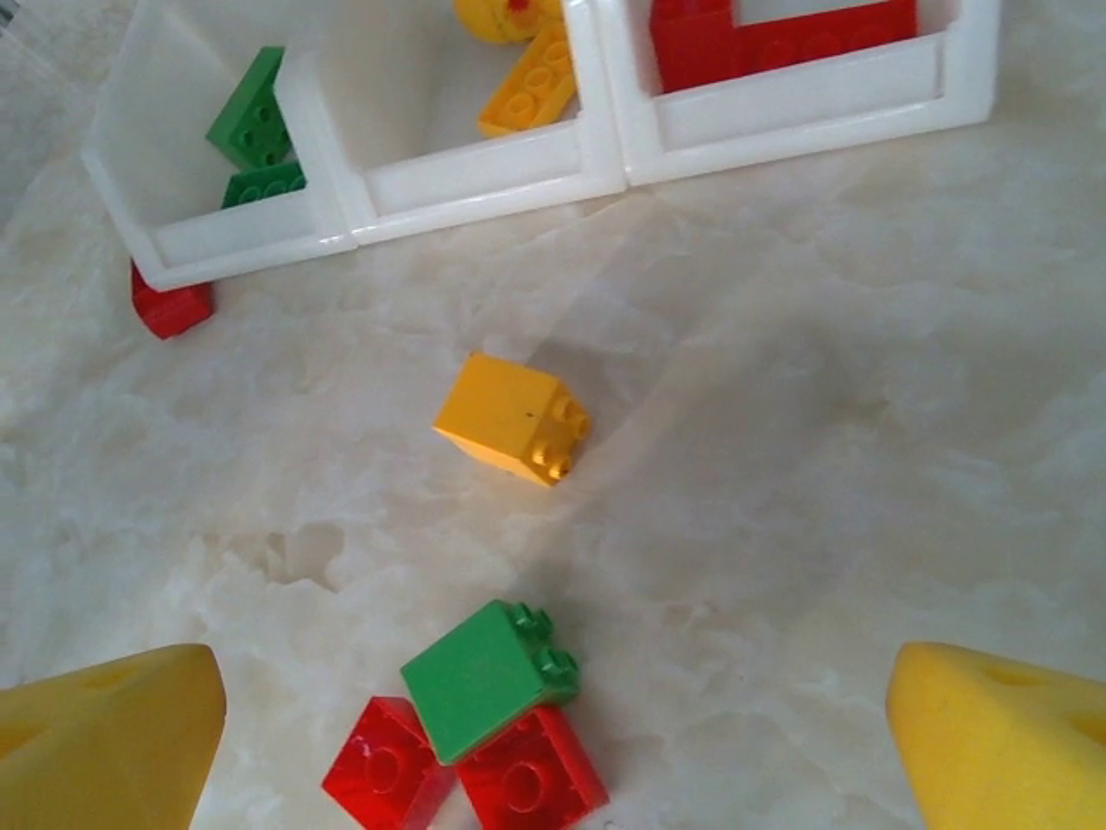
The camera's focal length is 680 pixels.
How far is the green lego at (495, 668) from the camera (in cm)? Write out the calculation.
True span ≈ 4.5 cm
Edges: (418, 712), (550, 639)
Span in the image = √((550 − 418)² + (712 − 639)²) = 151 px
Depth = focal length × true span ÷ span in the image = 680 × 4.5 ÷ 151 = 20.3 cm
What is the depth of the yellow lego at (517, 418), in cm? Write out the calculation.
True span ≈ 4.8 cm
Edges: (453, 388), (575, 446)
Span in the image = √((575 − 453)² + (446 − 388)²) = 135 px
Depth = focal length × true span ÷ span in the image = 680 × 4.8 ÷ 135 = 24.2 cm
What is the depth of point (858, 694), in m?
0.19
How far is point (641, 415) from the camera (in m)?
0.25
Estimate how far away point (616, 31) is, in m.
0.23
